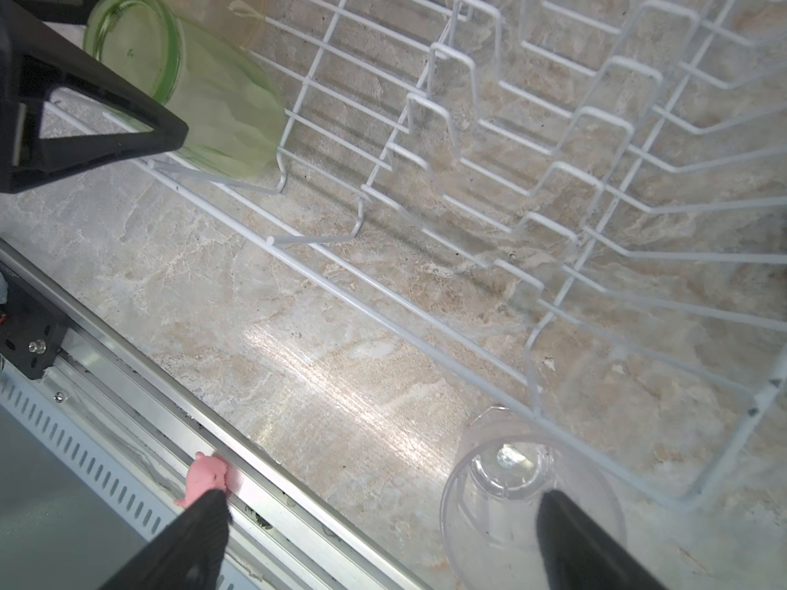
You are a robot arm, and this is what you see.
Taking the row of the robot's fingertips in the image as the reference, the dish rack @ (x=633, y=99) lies above it.
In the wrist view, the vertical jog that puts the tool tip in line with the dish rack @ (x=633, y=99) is 97 mm up.
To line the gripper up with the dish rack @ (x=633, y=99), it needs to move 170 mm to the right.
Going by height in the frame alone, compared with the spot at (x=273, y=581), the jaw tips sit higher.
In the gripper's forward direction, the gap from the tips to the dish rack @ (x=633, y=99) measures 205 mm.
